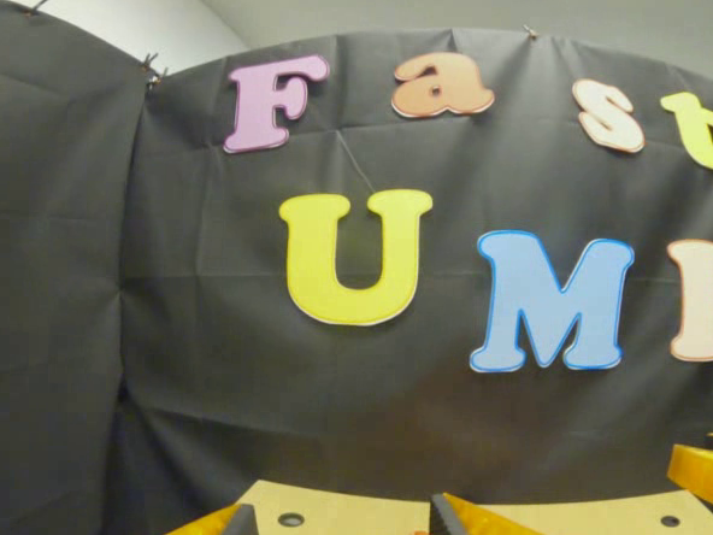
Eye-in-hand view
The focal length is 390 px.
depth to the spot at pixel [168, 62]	1.479 m
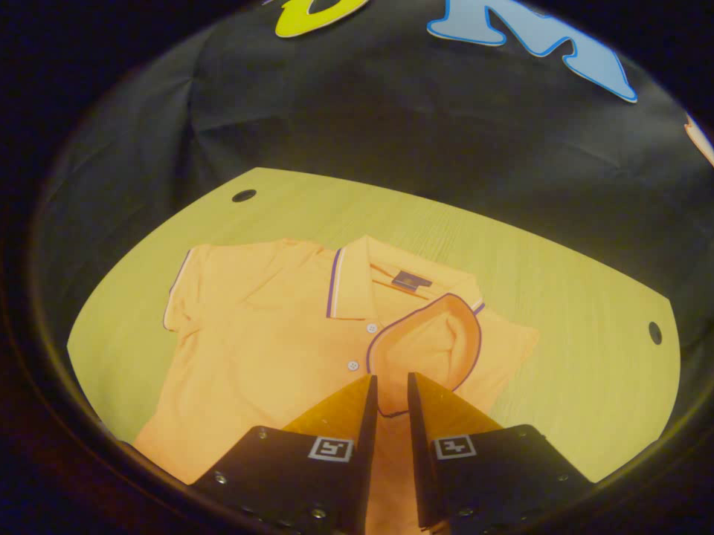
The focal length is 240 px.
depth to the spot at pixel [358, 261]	0.265 m
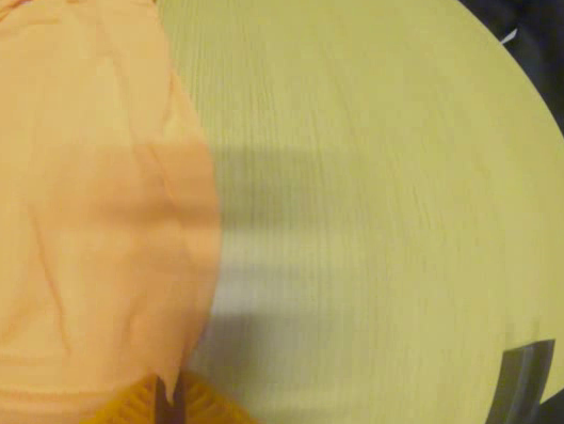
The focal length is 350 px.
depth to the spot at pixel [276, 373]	0.132 m
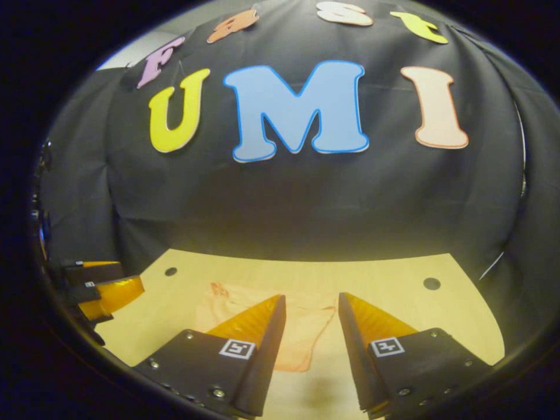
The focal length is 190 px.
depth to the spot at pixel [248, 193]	0.527 m
